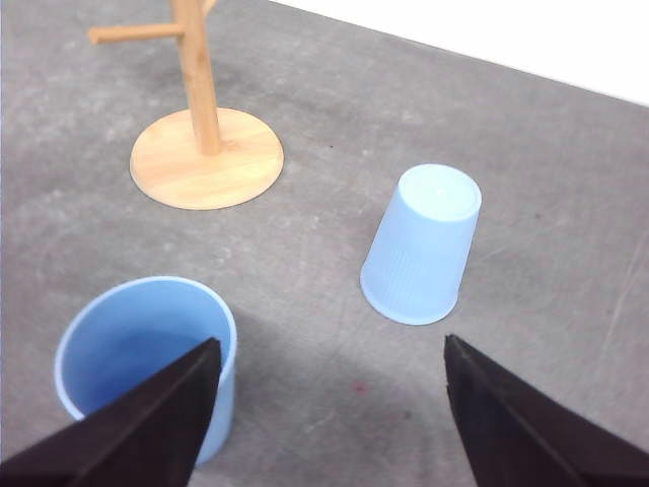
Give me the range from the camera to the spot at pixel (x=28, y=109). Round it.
50 centimetres
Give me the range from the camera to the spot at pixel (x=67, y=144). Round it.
47 centimetres
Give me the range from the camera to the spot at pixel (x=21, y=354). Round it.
32 centimetres
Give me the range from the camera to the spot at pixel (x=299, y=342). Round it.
35 centimetres
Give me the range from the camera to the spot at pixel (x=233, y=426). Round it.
30 centimetres
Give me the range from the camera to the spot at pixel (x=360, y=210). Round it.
44 centimetres
